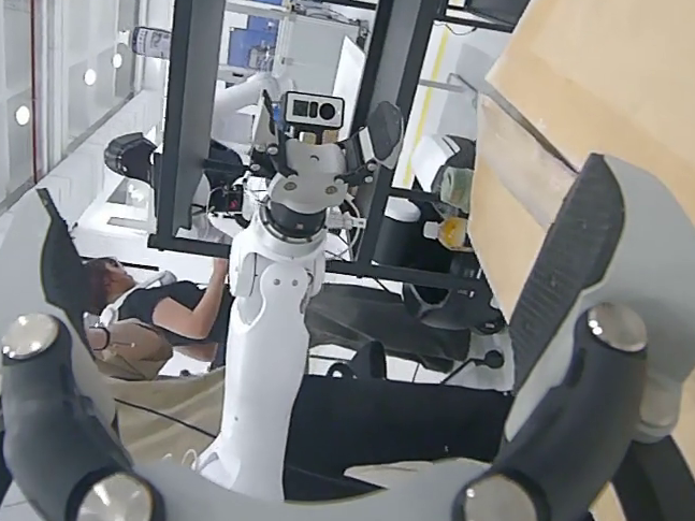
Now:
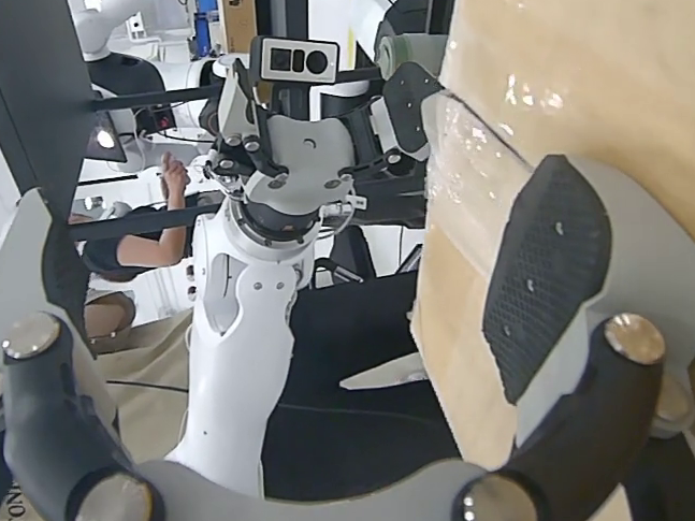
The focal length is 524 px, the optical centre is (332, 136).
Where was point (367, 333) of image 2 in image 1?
[378, 427]
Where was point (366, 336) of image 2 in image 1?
[377, 430]
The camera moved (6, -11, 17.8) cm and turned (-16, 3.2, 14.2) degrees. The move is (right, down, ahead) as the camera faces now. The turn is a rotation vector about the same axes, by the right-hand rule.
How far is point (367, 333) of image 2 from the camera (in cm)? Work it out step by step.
Match in image 1: (378, 427)
Lens distortion: small
With the camera's turn undone = (378, 427) rotated by (16, -3.2, -14.2) degrees = (391, 244)
Parallax in y = 244 − 333 = -89 px
Pixels from centre = 244 − 136 = 108 px
Depth = (focal length × move down − pixels from centre × move ahead) ÷ parallax = (524 × (-11) − 108 × 17.8) ÷ (-89) = (-5764 − 1922.4) ÷ (-89) = -7686.4 ÷ (-89) = 86.4 cm
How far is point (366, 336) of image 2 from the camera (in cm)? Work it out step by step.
Match in image 1: (377, 430)
Lens distortion: small
With the camera's turn undone = (377, 430) rotated by (16, -3.2, -14.2) degrees = (391, 246)
Parallax in y = 246 − 336 = -90 px
Pixels from centre = 246 − 136 = 110 px
Depth = (focal length × move down − pixels from centre × move ahead) ÷ parallax = (524 × (-11) − 110 × 17.8) ÷ (-90) = (-5764 − 1958) ÷ (-90) = -7722 ÷ (-90) = 85.8 cm
